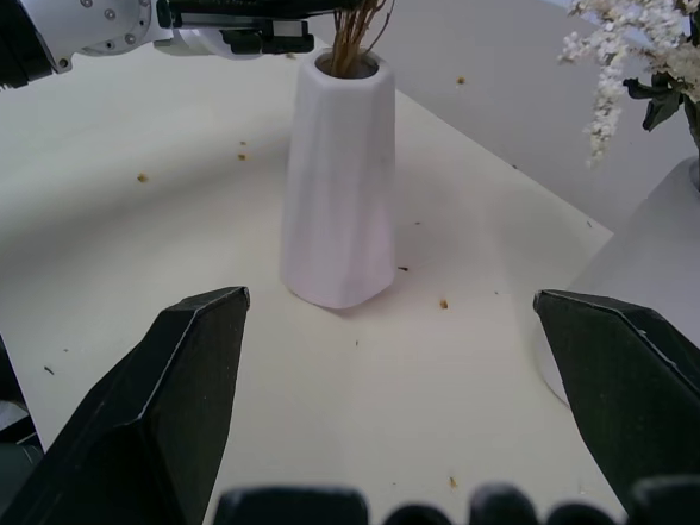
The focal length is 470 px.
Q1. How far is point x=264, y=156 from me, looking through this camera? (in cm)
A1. 40.7

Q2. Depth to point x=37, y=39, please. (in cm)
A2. 23.9

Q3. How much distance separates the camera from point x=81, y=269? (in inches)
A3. 12.1

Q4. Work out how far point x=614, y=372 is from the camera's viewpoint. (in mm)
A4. 75

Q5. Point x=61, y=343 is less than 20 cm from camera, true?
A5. no

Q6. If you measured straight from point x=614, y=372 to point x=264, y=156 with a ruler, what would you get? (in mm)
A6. 369

